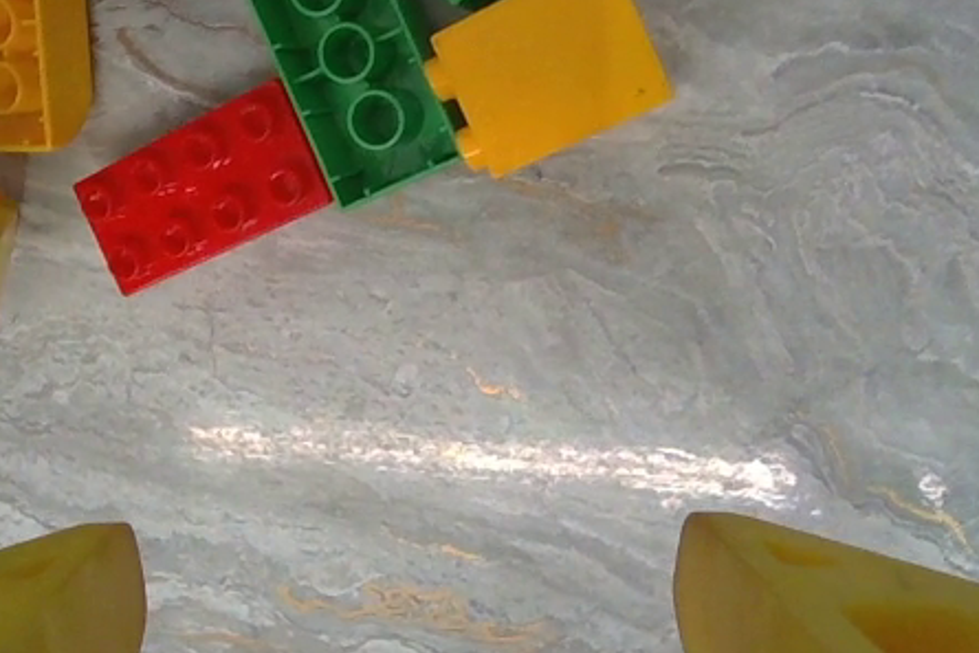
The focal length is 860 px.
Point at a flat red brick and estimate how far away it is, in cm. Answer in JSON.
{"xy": [203, 187], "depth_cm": 20.7}
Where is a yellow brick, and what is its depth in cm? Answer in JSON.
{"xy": [555, 60], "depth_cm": 16.6}
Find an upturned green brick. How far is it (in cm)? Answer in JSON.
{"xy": [344, 71], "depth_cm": 19.3}
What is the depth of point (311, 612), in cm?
24.2
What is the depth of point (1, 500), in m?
0.27
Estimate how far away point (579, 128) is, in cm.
16.7
